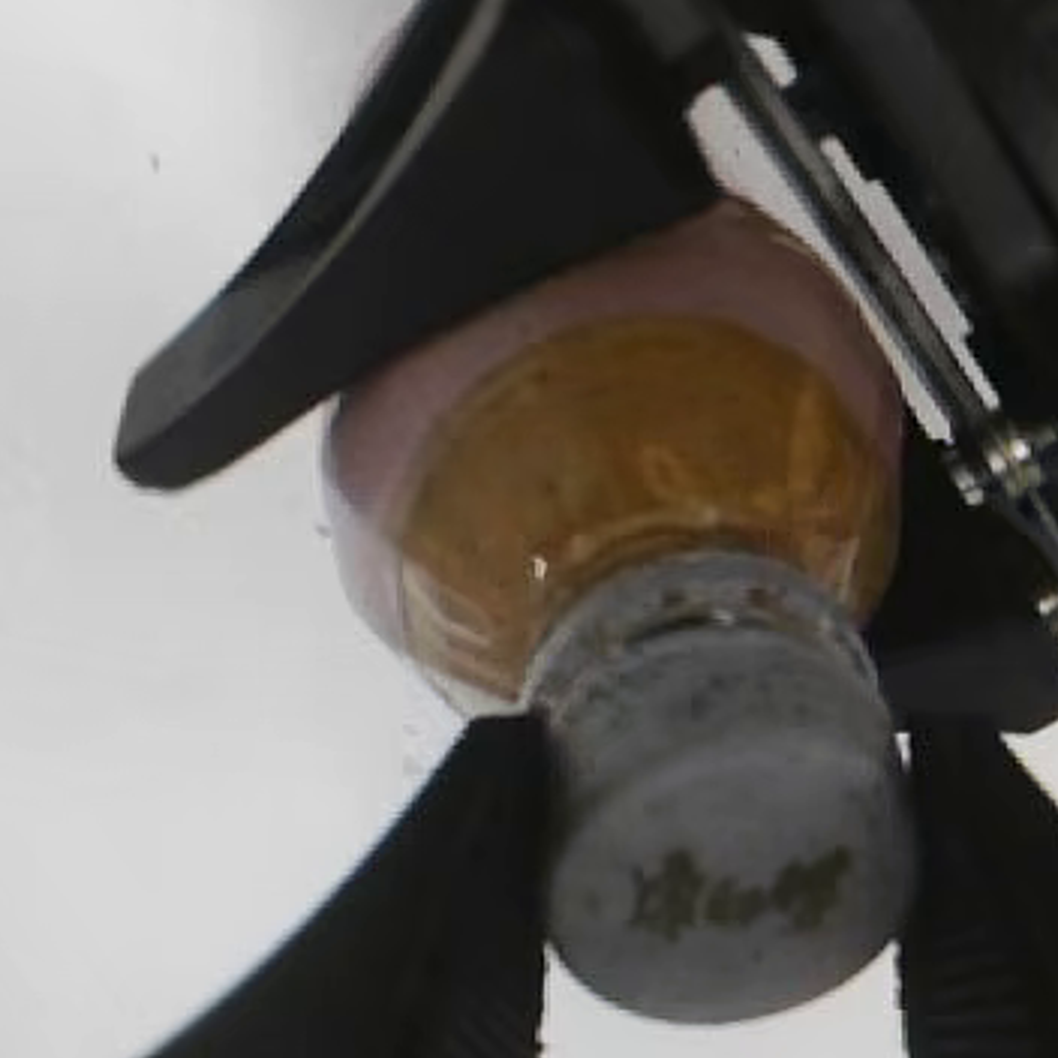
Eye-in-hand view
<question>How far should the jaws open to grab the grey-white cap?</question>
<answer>The breadth of the grey-white cap is about 2.4 centimetres.</answer>
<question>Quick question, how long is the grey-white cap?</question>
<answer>Tip to tip, the grey-white cap measures about 3.5 centimetres.</answer>
